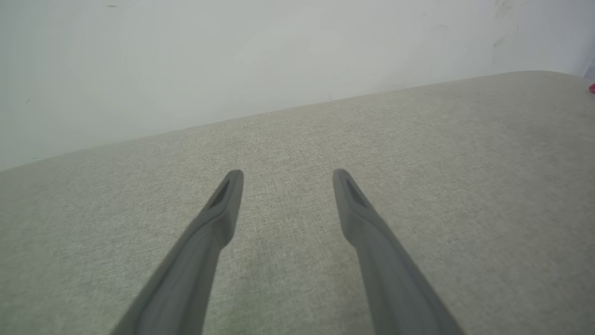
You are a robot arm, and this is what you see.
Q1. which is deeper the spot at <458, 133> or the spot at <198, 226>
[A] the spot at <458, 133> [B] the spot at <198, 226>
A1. A

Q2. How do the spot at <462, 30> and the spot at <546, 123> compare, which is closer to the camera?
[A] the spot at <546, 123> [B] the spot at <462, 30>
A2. A

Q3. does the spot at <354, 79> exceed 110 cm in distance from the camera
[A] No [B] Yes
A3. A

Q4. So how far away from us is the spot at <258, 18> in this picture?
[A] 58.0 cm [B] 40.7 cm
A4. B

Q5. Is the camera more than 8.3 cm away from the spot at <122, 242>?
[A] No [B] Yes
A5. B

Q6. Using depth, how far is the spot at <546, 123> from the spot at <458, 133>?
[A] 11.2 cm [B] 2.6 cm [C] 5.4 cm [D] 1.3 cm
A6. A

